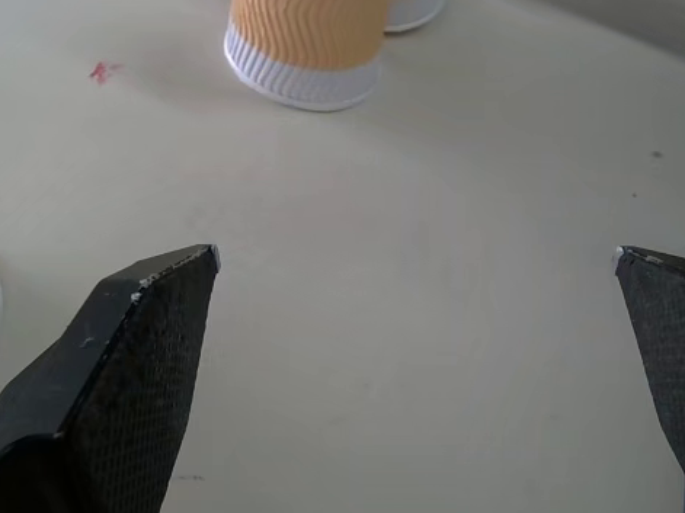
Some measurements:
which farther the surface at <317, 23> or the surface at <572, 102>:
surface at <572, 102>
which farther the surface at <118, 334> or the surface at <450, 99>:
surface at <450, 99>
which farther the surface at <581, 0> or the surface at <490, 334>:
surface at <581, 0>
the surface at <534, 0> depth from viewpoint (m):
0.324
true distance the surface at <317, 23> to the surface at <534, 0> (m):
0.173
